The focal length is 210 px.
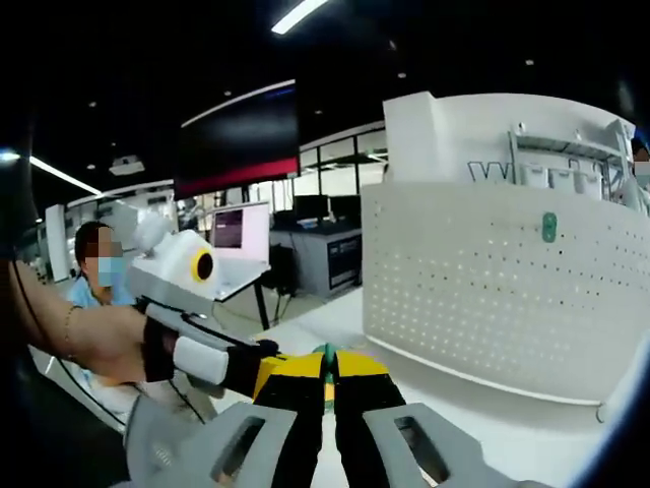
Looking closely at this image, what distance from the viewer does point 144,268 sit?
0.367 ft

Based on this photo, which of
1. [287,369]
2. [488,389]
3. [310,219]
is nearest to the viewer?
[287,369]

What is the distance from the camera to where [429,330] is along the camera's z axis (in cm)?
38.0

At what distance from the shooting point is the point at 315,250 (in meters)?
2.440

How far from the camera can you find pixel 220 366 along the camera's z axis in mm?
93

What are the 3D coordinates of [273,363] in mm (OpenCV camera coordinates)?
(-31, 63, 107)

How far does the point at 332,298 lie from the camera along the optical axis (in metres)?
2.514

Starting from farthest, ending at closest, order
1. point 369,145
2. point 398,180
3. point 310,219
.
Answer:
point 369,145 → point 310,219 → point 398,180

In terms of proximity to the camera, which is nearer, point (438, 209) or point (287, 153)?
point (438, 209)

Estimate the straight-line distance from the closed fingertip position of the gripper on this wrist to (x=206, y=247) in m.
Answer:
0.128

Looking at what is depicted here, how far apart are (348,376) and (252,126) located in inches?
29.11

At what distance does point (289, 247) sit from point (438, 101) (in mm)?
2855

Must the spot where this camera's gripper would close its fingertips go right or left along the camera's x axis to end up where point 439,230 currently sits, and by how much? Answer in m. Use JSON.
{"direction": "right", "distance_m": 0.178}

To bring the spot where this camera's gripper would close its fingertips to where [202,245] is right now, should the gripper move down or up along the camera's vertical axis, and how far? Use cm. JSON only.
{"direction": "up", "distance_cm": 6.1}

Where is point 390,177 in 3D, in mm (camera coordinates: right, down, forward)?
(817, -989, 2657)

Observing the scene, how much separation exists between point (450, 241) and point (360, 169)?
3.883 m

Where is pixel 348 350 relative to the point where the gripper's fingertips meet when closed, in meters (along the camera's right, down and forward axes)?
(0.036, 0.179, 0.347)

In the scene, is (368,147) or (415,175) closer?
(415,175)

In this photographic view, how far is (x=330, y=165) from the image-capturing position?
14.292 feet

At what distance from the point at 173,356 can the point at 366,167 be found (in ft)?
13.436

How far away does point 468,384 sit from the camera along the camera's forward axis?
299mm

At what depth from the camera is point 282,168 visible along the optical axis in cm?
60.6

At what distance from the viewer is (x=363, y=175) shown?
151.31 inches

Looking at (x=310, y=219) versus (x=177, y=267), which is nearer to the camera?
(x=177, y=267)

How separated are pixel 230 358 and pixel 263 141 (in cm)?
66.1

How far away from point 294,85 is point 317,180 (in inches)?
169.73

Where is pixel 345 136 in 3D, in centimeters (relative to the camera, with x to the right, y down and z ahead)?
(33.9, -230.7, 386.7)
